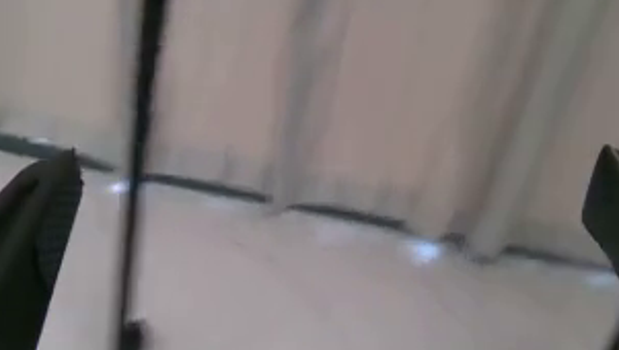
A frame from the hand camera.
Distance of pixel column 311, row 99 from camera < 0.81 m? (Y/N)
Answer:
N
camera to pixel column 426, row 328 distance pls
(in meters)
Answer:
1.41 m
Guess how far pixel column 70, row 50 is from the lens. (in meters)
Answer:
1.57 m
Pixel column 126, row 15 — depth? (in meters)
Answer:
1.52 m
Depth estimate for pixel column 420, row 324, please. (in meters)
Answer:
1.42 m
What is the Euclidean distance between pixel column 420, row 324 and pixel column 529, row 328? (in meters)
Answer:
0.26 m
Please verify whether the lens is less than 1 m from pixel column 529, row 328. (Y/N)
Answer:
N
